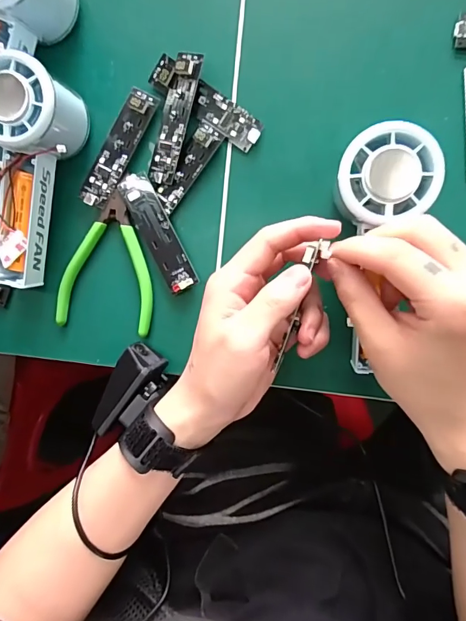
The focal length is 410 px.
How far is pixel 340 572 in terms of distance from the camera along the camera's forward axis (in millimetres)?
327

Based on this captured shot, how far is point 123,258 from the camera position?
1.047 ft

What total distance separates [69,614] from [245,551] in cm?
13.5

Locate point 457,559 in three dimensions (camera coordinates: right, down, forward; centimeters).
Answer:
(14.9, 16.6, 27.5)

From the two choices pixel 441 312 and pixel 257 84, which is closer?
pixel 441 312

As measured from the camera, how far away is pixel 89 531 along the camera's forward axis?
0.915ft

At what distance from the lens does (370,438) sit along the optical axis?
1.243ft

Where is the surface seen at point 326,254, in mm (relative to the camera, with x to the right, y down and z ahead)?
(53, -32, 236)

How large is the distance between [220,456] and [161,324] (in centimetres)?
14.3

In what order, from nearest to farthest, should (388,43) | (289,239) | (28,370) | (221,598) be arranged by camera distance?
(289,239)
(388,43)
(221,598)
(28,370)

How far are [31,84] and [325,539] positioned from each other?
1.301 ft

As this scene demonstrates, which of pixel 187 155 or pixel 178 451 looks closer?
pixel 178 451

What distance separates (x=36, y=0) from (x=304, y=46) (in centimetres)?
18.8

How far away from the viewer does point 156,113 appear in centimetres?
30.9

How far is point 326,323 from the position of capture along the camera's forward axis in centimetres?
26.5

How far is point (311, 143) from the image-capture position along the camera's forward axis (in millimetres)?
296

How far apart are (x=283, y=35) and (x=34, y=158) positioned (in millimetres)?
199

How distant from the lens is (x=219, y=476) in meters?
0.371

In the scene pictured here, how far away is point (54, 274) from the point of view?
1.066 feet

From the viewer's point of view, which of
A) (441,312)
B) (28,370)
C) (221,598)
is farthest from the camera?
(28,370)

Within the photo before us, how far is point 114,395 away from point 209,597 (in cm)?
17.9

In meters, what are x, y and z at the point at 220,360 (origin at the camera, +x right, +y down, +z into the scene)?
(-0.007, 0.028, 0.231)
